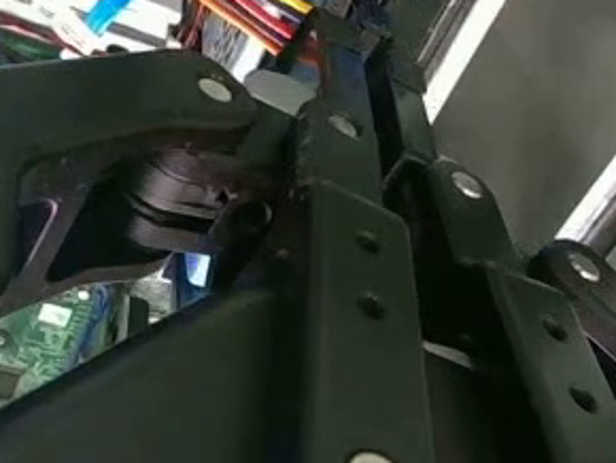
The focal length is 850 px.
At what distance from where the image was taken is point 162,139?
10.0 centimetres

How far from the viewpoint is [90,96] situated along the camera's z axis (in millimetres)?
95

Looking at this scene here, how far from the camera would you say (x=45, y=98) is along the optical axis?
9.0 centimetres

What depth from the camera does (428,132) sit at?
0.463 feet

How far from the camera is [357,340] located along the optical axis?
0.079 m

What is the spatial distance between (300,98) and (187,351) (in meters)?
0.059

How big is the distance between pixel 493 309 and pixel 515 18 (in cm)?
20.5

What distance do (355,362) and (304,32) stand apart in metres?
0.088

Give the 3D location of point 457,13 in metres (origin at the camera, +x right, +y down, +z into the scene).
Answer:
(0.031, -0.045, 0.172)

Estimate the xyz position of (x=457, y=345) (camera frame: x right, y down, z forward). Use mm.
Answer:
(18, 13, 104)

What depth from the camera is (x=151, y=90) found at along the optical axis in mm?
102

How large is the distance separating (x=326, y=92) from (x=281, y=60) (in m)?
0.031

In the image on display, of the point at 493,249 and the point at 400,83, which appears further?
the point at 400,83

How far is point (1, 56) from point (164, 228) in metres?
0.177

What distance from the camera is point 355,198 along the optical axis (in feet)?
0.329

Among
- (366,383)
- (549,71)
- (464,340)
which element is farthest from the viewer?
(549,71)

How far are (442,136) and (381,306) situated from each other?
0.768ft

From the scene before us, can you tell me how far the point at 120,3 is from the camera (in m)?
0.249

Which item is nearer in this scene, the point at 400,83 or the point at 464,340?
the point at 464,340

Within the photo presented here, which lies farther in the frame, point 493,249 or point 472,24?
point 472,24

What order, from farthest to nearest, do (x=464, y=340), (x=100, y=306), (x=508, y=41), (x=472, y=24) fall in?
(x=100, y=306)
(x=508, y=41)
(x=472, y=24)
(x=464, y=340)

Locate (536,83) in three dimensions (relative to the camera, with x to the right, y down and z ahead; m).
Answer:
(0.070, -0.045, 0.254)

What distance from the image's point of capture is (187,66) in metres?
0.110
